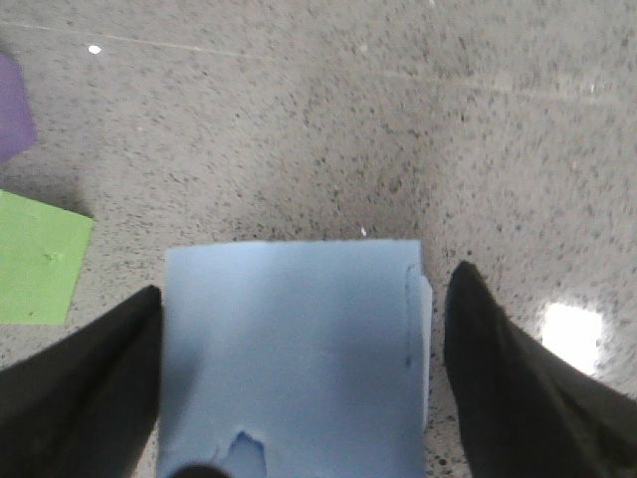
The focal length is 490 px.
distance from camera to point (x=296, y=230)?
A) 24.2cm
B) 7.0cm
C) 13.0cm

A) 24.2cm

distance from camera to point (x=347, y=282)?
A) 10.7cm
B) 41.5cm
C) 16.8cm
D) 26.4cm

A) 10.7cm

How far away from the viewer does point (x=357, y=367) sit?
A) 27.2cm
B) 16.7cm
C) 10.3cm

C) 10.3cm

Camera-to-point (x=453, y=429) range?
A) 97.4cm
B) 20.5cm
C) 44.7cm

B) 20.5cm

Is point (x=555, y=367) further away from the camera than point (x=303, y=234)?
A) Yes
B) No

B) No

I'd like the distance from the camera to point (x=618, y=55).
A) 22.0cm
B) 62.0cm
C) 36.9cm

A) 22.0cm

